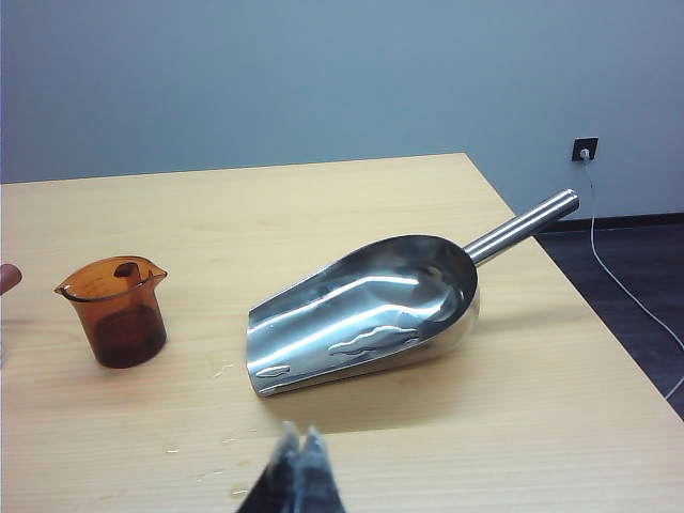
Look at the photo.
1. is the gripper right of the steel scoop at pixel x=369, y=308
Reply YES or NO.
NO
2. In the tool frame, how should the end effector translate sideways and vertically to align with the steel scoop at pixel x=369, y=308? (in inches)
The gripper should go 0.8in right and 5.5in down.
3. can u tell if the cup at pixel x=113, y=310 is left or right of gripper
From what I can see, left.
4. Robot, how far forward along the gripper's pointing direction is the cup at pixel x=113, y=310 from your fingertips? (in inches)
I'd say 7.6in.
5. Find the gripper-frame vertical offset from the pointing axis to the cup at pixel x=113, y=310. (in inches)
You'd move 4.8in down.
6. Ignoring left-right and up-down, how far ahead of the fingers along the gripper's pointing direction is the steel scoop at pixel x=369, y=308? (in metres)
Close to 0.223m.
